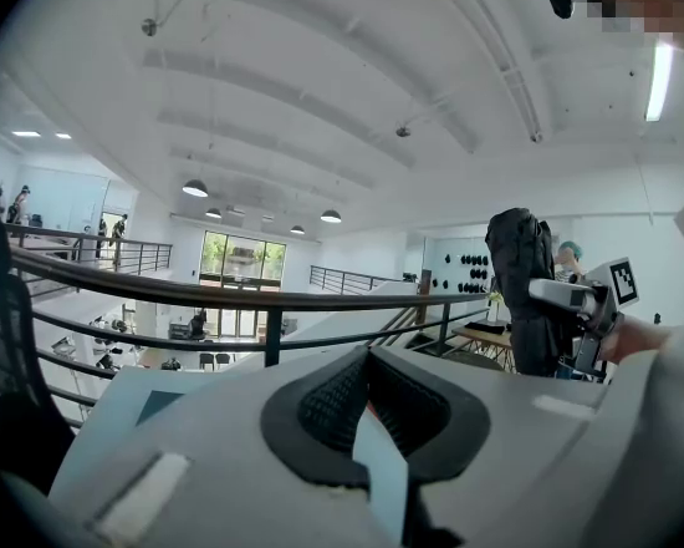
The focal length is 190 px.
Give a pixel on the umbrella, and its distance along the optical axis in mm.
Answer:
(519, 278), 178 mm

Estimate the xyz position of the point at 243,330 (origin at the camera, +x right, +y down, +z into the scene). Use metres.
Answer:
(-4.047, 2.349, 7.270)

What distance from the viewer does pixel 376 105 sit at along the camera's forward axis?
2325 millimetres

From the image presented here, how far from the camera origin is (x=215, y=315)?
21.904ft

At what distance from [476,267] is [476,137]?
122.60 inches

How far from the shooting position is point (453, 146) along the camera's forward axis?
2.763 meters

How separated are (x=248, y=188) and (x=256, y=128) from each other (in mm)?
2619

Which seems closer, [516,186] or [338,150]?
[516,186]

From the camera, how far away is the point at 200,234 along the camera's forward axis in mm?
6295

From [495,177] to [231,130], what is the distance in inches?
214.30

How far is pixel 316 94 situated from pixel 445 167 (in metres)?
2.985

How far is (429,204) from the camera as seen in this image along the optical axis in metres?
3.667

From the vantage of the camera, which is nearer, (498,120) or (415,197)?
(498,120)

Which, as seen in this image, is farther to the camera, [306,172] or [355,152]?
[306,172]

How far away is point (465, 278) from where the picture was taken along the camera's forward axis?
437.2 cm

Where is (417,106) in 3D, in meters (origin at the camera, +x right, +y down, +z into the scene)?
(1.121, -2.606, 2.111)

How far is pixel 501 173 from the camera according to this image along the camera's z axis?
236.6 cm

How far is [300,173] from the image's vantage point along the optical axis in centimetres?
474.1
